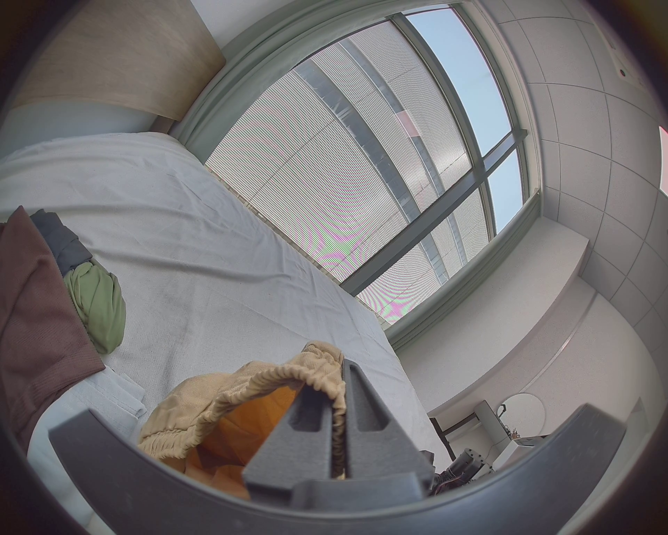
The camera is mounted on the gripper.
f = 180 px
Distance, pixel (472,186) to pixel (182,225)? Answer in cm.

Looks like 188.8 cm.

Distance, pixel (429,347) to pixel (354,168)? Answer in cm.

Looks like 189.0 cm.

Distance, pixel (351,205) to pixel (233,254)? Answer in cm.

Looks like 91.3 cm.

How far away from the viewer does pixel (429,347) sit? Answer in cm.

That's 172.9 cm.

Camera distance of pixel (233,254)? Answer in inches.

20.7 in, roughly.

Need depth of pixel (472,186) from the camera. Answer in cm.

Close to 121.4 cm.

